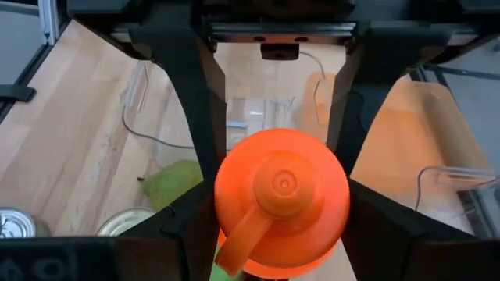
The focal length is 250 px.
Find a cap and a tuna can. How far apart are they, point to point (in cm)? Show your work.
Cap: at (282, 186), depth ≈ 7.7 cm
Tuna can: at (21, 225), depth ≈ 27.6 cm
Offset in the image plane ≈ 27.6 cm
Depth offset = 27.6 - 7.7 = 19.9 cm
Straight-line distance = √(offset in the image plane² + depth offset²) = √(27.6² + 19.9²) = 34.0 cm
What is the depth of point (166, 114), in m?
0.41
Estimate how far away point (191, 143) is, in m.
0.39
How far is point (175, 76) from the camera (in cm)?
10.6
